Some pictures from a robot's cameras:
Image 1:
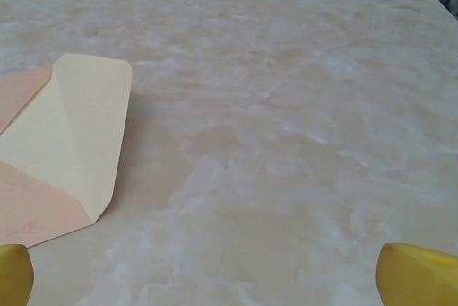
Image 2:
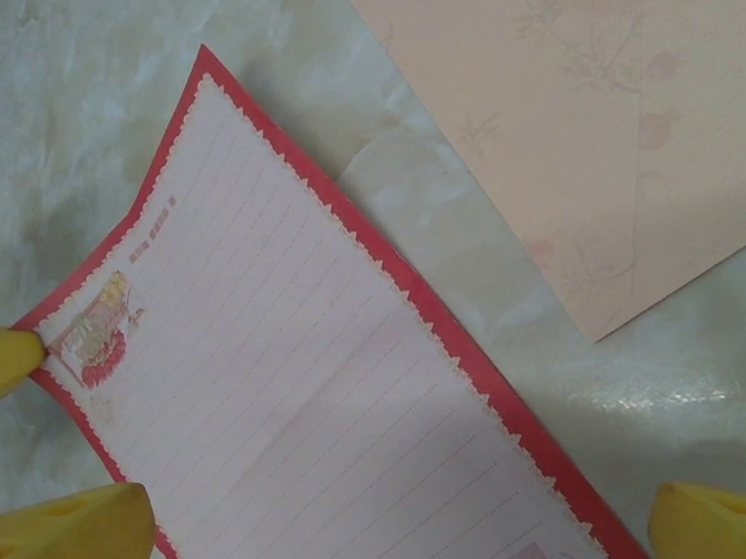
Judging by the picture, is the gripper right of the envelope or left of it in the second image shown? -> left
